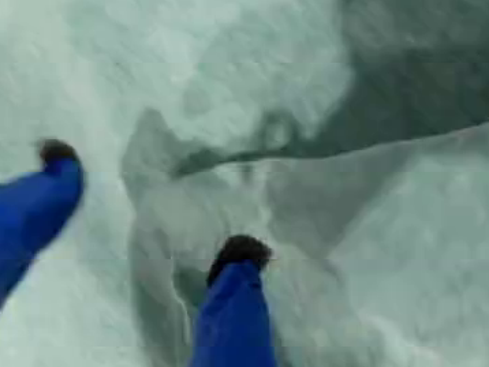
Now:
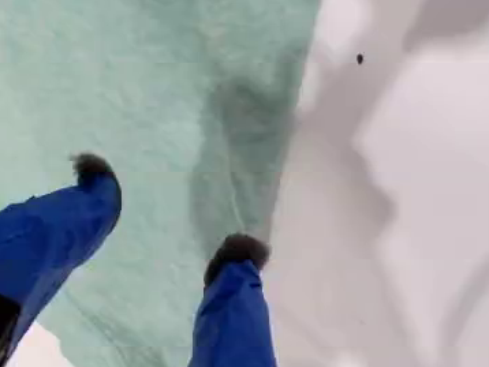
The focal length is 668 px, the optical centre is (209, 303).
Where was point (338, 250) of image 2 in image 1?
out of view
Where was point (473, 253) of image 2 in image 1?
out of view
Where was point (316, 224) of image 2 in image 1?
out of view
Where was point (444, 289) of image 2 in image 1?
out of view
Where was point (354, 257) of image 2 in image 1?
out of view
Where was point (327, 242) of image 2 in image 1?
out of view
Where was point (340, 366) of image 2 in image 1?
out of view
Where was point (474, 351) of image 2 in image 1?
out of view
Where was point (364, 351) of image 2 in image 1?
out of view
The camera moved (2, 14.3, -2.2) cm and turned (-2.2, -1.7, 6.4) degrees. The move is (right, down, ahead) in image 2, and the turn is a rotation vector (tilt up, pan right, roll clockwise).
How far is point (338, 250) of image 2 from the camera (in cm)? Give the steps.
Same point in image 1: out of view, so can't triangulate
Estimated depth ≈ 22.4 cm
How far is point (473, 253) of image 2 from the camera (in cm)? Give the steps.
Same point in image 1: out of view, so can't triangulate
Estimated depth ≈ 20.7 cm
